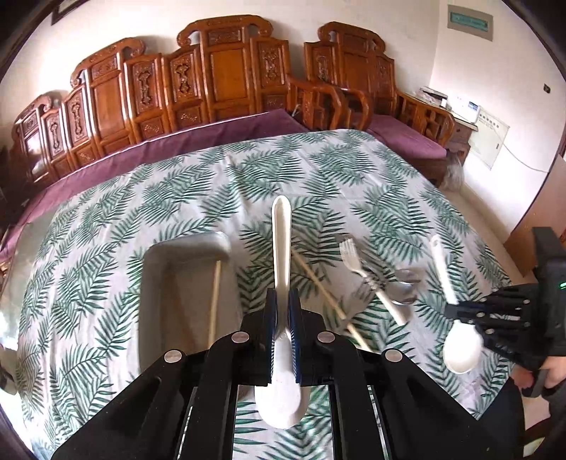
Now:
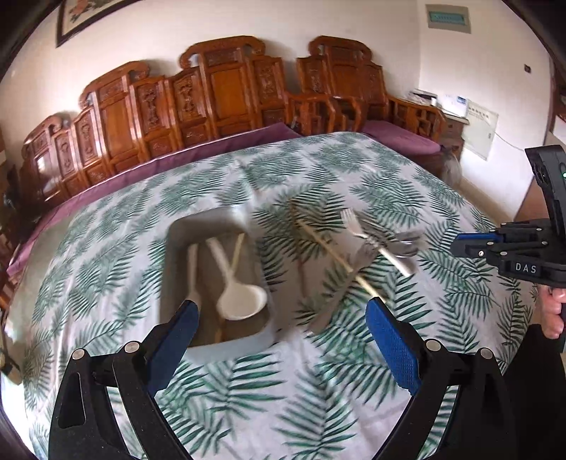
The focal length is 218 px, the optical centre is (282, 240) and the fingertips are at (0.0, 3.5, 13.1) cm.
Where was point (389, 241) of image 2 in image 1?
[388, 281]
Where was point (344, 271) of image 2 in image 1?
[335, 317]
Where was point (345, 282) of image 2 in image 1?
[335, 330]
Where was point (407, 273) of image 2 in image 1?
[401, 321]
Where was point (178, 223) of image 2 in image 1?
[156, 247]
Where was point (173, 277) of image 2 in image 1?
[152, 313]
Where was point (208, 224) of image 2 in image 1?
[188, 249]
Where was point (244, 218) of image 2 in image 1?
[230, 241]
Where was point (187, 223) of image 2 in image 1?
[165, 248]
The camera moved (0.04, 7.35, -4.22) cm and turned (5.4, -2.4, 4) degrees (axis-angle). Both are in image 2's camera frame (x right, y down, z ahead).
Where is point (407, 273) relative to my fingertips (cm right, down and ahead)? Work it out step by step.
In image 1: (401, 321)
Lens distortion: too large to triangulate
Depth ≈ 27.1 cm
Right of the camera ≈ 17.8 cm
Down from the camera ≈ 4.6 cm
Offset = (right, down, depth) - fingertips = (17.8, 4.6, 27.1) - (0.0, 3.5, 13.1) = (17.8, 1.1, 14.0) cm
If I closed now, would that point be between the fingertips? no
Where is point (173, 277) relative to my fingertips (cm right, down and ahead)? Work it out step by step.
In image 1: (152, 313)
Lens distortion: too large to triangulate
Depth ≈ 26.4 cm
Right of the camera ≈ -14.6 cm
Down from the camera ≈ 4.9 cm
Offset = (right, down, depth) - fingertips = (-14.6, 4.9, 26.4) - (0.0, 3.5, 13.1) = (-14.6, 1.4, 13.3) cm
If I closed now, would that point be between the fingertips? no
